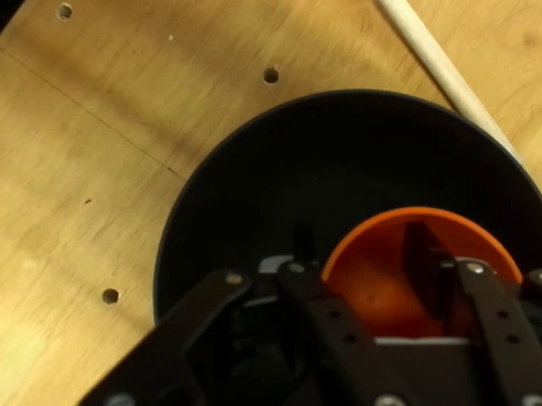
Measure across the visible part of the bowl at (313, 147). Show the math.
True size ≈ 14.8 cm
Edge pixels: (169, 215), (523, 170)
Size in pixels = √((523 - 169)² + (215 - 170)²) = 357 px
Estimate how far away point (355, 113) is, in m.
0.187
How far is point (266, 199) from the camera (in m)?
0.225
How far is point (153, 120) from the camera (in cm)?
24.7
